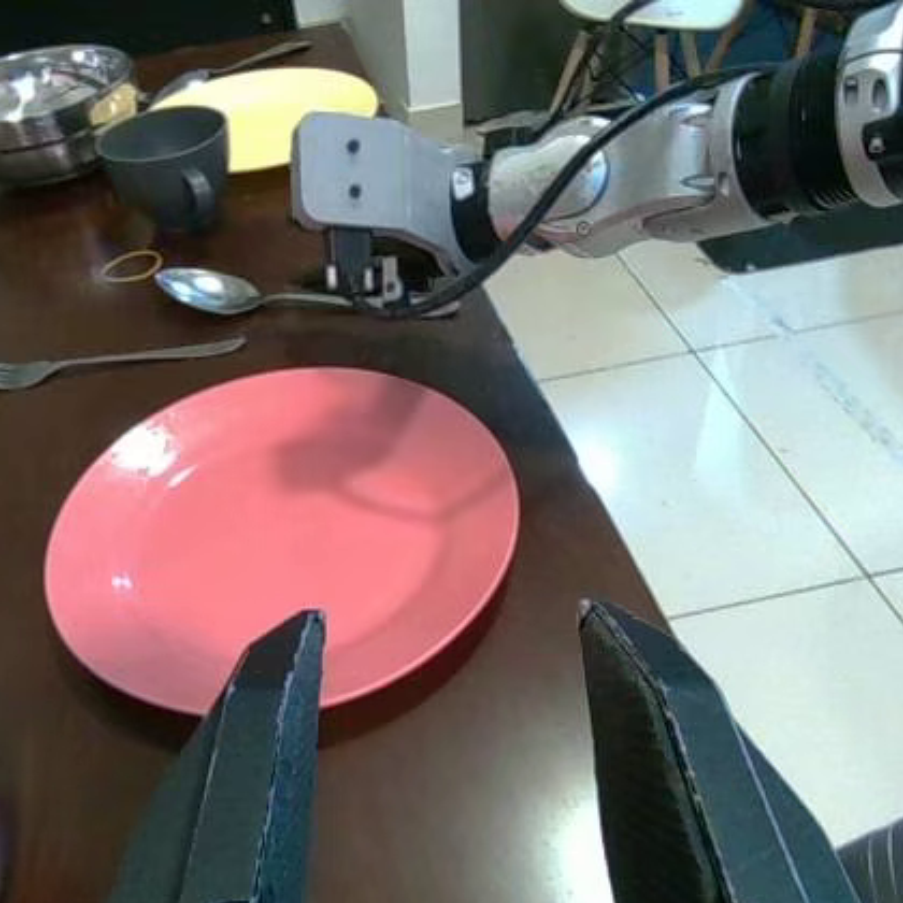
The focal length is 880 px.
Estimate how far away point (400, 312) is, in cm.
42.4
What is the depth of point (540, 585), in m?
0.370
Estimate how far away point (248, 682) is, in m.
0.088
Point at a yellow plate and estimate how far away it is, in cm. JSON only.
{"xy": [263, 106], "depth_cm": 75.0}
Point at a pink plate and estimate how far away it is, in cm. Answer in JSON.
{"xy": [345, 493], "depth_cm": 41.3}
